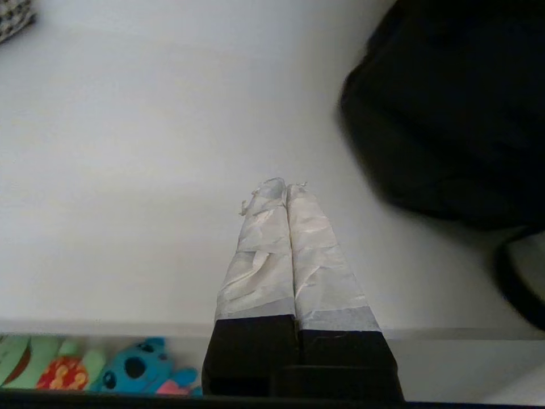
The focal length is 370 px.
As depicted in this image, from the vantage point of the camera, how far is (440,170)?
0.38 m

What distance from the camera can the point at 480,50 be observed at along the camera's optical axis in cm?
38.2

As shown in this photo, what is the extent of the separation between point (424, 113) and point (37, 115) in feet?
1.38

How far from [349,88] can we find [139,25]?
1.092ft

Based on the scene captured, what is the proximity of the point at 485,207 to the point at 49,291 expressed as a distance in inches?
14.93

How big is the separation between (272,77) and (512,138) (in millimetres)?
350

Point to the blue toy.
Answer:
[142, 371]

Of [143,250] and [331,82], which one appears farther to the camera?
[331,82]

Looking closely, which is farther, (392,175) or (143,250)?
(392,175)

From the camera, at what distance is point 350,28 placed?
0.60m

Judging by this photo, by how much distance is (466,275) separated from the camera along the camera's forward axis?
14.30 inches

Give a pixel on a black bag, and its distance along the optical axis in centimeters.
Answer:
(480, 107), 37.5 centimeters

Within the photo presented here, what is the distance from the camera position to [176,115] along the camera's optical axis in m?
0.44

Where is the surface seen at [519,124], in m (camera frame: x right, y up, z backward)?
(0.222, 0.072, -0.347)

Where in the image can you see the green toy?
(15, 366)

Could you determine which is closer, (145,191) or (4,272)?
(4,272)

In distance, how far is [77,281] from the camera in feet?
0.83

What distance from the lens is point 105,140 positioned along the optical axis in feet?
1.22

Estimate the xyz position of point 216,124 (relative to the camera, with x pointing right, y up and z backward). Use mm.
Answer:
(-69, 97, -443)

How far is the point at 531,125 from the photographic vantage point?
34.0 cm
